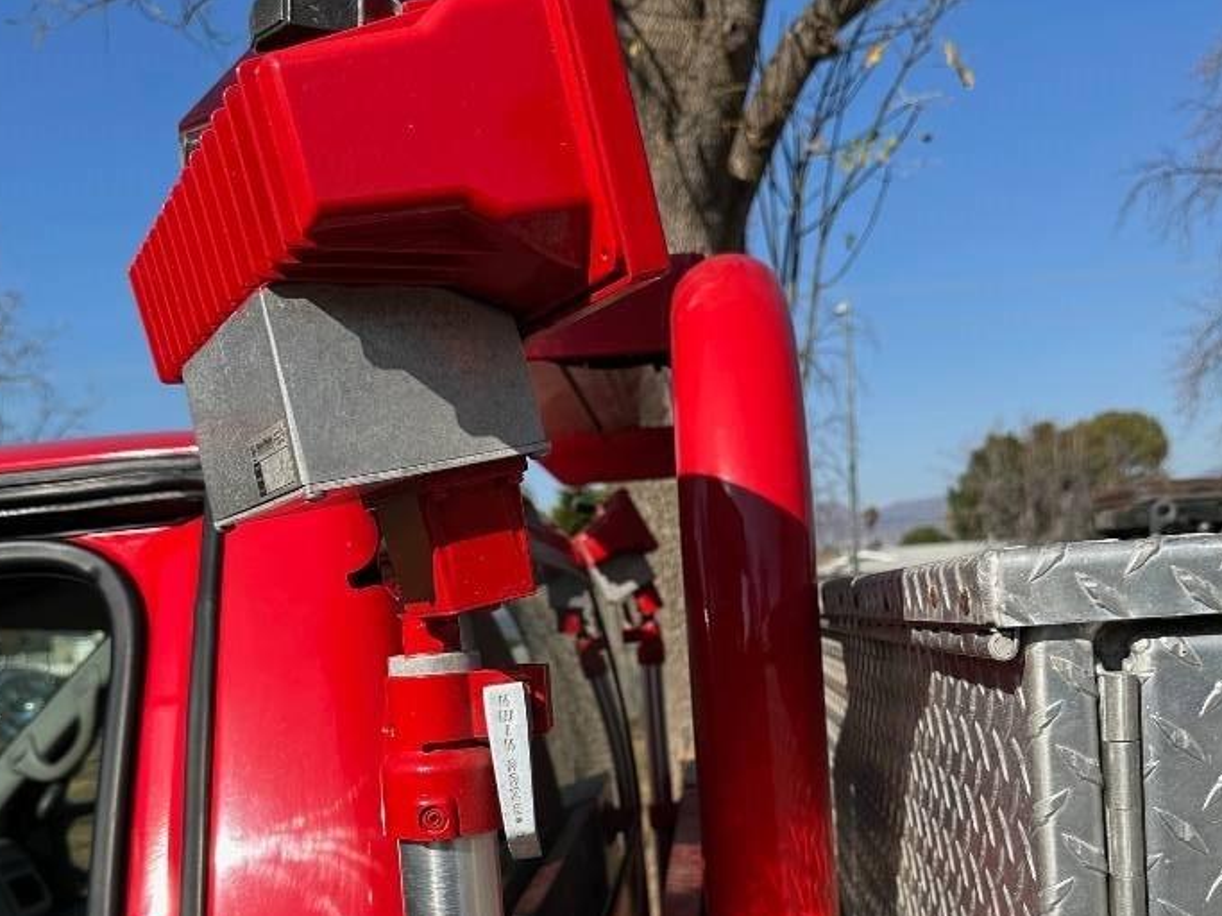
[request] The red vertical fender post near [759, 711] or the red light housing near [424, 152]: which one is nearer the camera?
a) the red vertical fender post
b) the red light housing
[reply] b
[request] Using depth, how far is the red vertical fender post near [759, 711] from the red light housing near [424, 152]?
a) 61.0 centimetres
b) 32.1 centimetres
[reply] a
